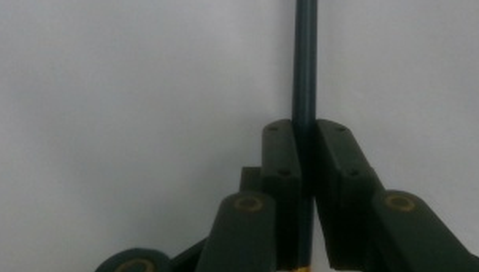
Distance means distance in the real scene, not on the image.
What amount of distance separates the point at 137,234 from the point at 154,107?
1.84 inches

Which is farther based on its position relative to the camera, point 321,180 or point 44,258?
point 44,258

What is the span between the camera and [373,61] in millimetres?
110

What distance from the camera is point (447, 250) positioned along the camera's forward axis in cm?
5.1

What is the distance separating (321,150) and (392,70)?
47 millimetres

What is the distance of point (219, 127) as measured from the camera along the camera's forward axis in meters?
0.12

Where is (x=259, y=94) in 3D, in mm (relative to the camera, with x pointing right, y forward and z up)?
(7, 115, 14)

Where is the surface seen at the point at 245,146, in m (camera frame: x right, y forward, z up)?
(0.002, 0.119, -0.004)

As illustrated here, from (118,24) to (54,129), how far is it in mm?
42

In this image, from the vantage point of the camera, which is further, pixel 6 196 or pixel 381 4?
pixel 6 196

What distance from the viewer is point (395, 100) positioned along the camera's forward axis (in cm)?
11.2

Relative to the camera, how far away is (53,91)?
4.73 inches

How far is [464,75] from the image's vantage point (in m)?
0.11

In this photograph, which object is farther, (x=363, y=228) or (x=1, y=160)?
(x=1, y=160)

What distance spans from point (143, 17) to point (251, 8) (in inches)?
1.37

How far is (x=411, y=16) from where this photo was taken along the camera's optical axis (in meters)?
0.11

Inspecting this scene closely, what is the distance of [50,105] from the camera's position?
121 millimetres
